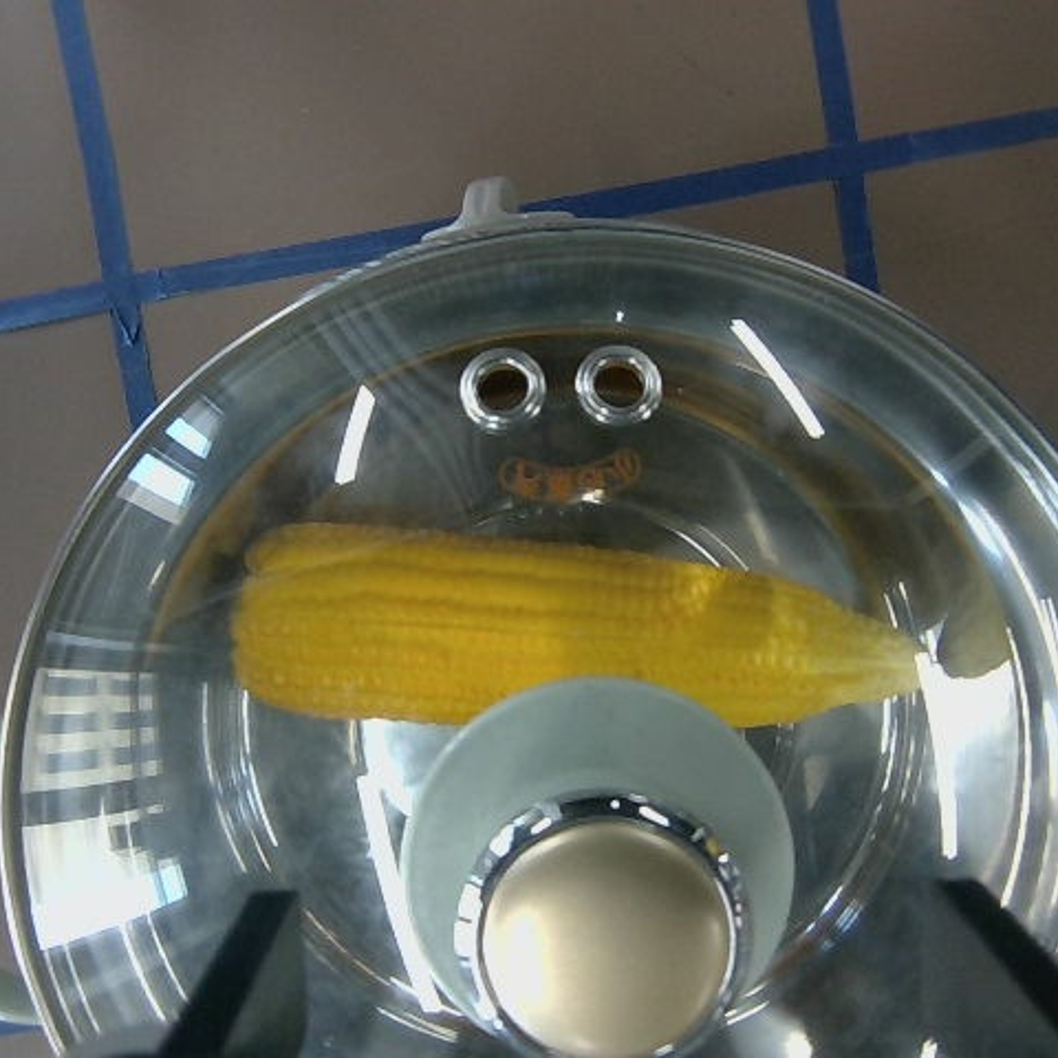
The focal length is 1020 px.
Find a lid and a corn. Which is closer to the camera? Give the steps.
Lid: pixel (624, 391), depth ≈ 22.5 cm
Corn: pixel (360, 622), depth ≈ 25.0 cm
Depths: 22.5 < 25.0
Answer: lid
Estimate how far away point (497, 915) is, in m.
0.15
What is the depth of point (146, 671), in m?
0.23
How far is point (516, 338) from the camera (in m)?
0.22
